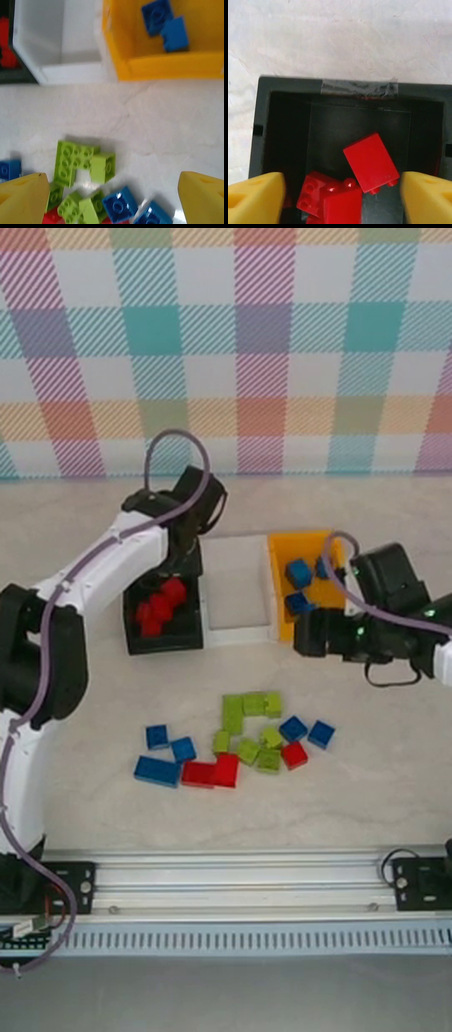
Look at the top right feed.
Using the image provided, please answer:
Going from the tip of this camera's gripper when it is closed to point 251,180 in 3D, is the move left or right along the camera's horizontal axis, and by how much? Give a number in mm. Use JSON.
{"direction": "left", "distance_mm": 40}

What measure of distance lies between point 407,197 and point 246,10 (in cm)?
24.3

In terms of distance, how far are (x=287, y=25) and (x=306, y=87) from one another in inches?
4.95

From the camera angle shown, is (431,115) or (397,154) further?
(397,154)

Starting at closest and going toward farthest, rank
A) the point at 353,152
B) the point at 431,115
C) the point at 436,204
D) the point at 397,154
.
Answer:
1. the point at 436,204
2. the point at 431,115
3. the point at 353,152
4. the point at 397,154

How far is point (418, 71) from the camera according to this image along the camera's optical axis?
17.3 cm

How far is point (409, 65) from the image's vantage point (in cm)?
17.5

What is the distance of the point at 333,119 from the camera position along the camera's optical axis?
183 mm

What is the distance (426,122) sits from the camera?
125 millimetres

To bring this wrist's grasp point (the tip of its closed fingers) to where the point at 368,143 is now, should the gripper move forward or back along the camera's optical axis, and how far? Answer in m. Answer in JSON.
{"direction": "forward", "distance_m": 0.053}

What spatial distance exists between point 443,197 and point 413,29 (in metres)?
0.158

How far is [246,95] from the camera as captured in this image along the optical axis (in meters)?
0.204

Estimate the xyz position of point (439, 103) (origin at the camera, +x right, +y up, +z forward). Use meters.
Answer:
(0.054, 0.004, 0.099)

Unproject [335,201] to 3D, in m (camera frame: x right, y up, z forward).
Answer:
(-0.004, -0.072, 0.146)

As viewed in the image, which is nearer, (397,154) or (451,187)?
(451,187)

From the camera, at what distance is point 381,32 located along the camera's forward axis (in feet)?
0.594

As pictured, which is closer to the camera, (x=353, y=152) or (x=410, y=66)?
(x=353, y=152)

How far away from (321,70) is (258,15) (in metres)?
0.100

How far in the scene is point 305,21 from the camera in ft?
0.641

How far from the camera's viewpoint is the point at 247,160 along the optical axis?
200 millimetres

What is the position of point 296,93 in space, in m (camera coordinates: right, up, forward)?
(-0.028, 0.012, 0.116)

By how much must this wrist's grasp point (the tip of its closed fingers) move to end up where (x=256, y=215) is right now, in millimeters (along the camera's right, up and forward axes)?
(-29, 1, -32)

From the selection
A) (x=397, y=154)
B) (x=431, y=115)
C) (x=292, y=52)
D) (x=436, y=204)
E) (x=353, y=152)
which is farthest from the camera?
(x=292, y=52)

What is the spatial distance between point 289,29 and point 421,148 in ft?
0.576

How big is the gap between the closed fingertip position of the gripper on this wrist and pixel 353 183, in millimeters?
64

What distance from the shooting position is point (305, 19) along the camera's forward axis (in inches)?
7.70

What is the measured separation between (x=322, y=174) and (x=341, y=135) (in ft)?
0.138
